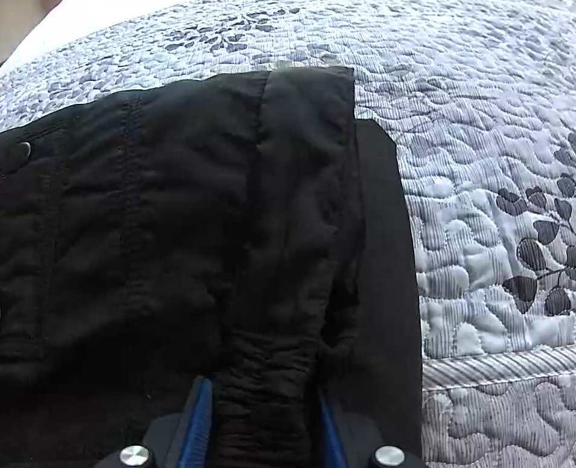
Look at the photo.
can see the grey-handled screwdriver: NO
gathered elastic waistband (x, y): (261, 409)
